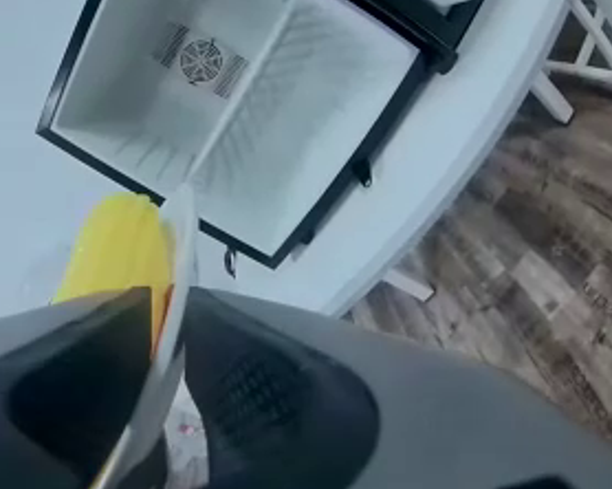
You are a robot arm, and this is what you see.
camera depth of the spot at pixel (300,69) - 59.2 centimeters
camera depth of the spot at pixel (201,9) - 48.8 centimeters
camera depth of the spot at pixel (342,9) - 38.1 centimeters
camera depth of the spot at pixel (64,179) - 108.0 centimeters
